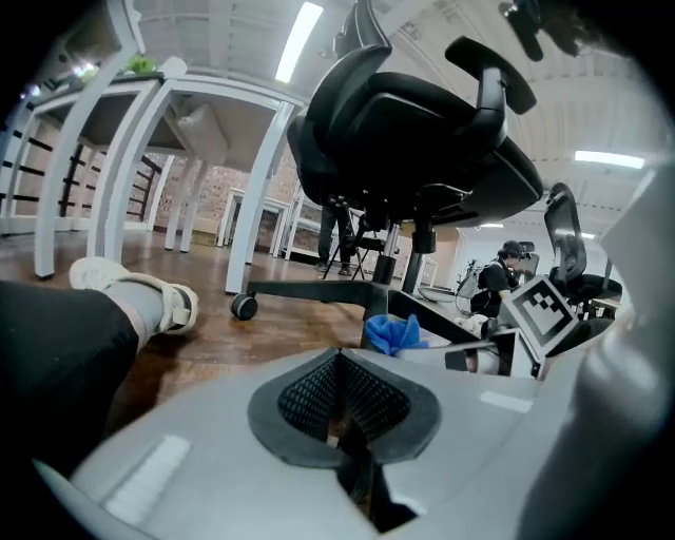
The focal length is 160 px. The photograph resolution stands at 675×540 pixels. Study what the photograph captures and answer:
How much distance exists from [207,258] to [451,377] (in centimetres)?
127.2

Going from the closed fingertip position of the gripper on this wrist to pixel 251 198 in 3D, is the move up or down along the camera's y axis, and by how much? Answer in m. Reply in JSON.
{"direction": "up", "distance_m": 0.282}

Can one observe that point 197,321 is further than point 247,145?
No

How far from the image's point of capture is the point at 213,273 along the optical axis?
0.651 meters

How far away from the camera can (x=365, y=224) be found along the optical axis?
39.4cm

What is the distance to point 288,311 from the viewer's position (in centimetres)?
49.9

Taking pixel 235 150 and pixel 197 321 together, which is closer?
pixel 197 321

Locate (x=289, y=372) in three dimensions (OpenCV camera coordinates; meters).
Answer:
(-0.024, 0.050, 0.067)

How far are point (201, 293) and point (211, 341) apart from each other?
26.5 centimetres

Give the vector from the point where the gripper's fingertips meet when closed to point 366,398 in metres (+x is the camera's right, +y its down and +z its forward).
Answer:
(0.007, 0.017, -0.038)

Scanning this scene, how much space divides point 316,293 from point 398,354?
254 millimetres

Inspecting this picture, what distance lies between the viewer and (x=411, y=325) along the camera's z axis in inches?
6.86

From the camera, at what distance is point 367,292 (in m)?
0.359

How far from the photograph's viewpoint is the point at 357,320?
57.5 centimetres

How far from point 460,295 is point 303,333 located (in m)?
1.502

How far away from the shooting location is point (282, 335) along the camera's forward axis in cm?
35.0

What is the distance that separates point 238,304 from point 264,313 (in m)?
0.105

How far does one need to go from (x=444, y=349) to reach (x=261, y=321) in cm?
40.8

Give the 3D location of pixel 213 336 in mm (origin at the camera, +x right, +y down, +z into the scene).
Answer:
(-252, 137, 259)

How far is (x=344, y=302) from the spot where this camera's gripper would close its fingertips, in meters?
0.265

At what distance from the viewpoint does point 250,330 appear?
0.331 meters

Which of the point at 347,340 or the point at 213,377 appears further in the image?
the point at 347,340

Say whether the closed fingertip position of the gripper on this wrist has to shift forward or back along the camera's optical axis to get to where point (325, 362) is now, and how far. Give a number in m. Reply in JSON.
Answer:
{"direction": "back", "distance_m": 0.024}

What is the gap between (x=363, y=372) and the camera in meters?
0.077

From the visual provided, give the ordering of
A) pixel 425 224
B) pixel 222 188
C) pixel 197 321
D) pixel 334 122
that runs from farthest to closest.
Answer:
1. pixel 222 188
2. pixel 425 224
3. pixel 197 321
4. pixel 334 122

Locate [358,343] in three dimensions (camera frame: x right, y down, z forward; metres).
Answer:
(0.053, 0.199, 0.402)

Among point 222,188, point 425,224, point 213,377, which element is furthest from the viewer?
point 222,188
